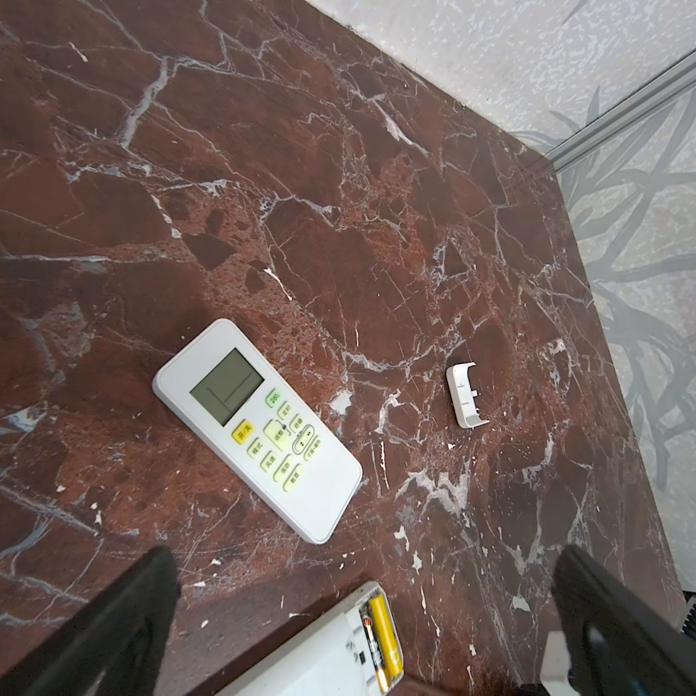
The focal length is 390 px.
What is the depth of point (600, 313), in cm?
70.8
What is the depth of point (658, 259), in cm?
64.5
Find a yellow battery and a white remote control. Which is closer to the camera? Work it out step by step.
Yellow battery: pixel (385, 631), depth: about 24.1 cm
White remote control: pixel (219, 385), depth: about 21.6 cm
Depths: 21.6 < 24.1
Closer to the camera: white remote control
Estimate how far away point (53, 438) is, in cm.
17.9
